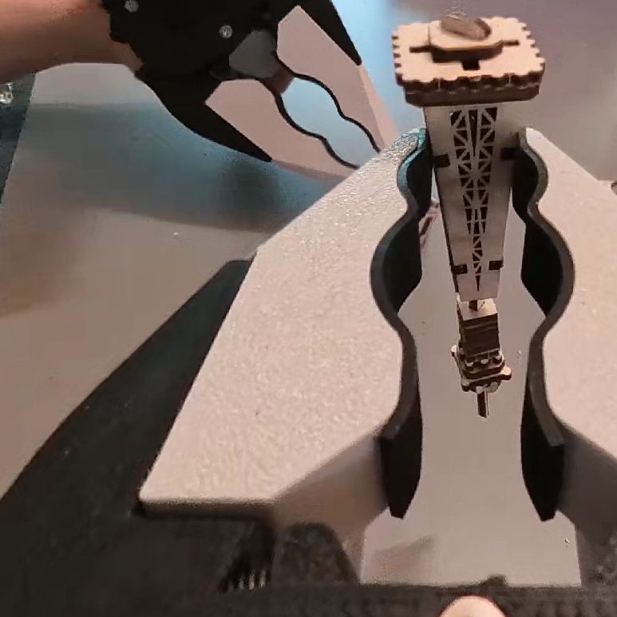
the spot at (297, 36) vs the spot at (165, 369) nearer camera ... spot at (165, 369)
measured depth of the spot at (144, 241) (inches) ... 13.2
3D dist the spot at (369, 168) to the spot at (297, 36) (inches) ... 8.6
